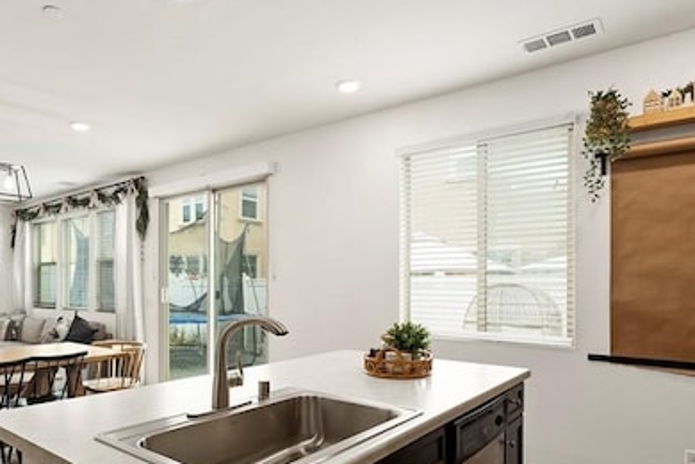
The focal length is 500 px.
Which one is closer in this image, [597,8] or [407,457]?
[407,457]

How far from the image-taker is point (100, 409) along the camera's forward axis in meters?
1.50

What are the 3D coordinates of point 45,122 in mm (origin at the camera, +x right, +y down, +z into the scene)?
(-2582, -931, 4100)

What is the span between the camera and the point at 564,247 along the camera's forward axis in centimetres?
335

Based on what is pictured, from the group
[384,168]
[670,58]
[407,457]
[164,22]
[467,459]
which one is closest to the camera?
[407,457]

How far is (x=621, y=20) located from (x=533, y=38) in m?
0.41

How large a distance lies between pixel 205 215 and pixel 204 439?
4.19 m

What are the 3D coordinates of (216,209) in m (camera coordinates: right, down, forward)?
(-1.42, -0.23, 5.29)

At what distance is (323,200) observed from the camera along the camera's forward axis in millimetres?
4398

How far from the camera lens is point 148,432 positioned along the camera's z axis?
1.28m

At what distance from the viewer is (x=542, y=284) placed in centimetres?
341

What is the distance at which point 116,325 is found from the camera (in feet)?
19.6

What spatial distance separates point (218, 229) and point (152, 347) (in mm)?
1704

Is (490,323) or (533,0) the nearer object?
(533,0)

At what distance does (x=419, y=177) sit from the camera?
3961 millimetres

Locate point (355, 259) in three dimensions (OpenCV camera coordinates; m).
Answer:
(0.05, 0.24, 4.16)

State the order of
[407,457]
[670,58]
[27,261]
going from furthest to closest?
[27,261] > [670,58] > [407,457]

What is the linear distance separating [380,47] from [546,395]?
237 cm

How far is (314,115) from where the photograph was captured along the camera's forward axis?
422 centimetres

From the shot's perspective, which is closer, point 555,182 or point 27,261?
point 555,182

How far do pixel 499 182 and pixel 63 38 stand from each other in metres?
2.84

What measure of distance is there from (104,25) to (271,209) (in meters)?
2.34

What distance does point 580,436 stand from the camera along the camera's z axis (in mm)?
3145
